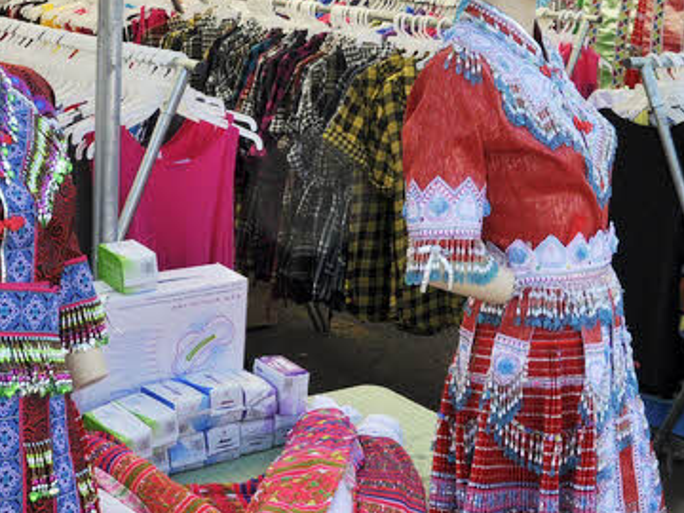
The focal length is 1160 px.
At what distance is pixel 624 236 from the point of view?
357cm

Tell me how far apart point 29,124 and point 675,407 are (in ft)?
7.79

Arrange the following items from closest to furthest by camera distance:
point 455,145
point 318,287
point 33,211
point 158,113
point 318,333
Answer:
point 33,211 < point 455,145 < point 158,113 < point 318,287 < point 318,333

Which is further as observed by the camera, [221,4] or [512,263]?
[221,4]

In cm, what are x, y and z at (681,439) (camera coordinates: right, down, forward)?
(111, 60, 381)

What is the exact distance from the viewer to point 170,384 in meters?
2.73

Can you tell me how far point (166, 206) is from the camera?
11.5 ft

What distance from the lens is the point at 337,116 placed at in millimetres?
3977

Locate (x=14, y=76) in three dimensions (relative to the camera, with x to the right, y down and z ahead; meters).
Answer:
(-0.49, -0.27, 1.75)

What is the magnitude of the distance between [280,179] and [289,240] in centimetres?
24

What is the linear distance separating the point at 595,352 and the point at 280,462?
708mm

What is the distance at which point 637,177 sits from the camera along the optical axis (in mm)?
3497

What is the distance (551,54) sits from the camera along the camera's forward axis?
2.16 metres

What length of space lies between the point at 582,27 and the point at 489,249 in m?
3.31

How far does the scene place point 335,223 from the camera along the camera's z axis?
4169 mm

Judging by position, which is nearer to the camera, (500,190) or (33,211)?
(33,211)

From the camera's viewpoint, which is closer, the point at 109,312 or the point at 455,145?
the point at 455,145

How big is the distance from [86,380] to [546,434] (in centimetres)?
81

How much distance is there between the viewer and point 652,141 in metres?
3.44

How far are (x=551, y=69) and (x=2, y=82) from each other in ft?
3.23

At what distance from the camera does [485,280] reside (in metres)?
1.96

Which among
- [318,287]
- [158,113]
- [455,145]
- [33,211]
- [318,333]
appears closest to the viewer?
[33,211]

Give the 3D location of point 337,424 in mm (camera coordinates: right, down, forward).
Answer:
(-9, 363, 2560)
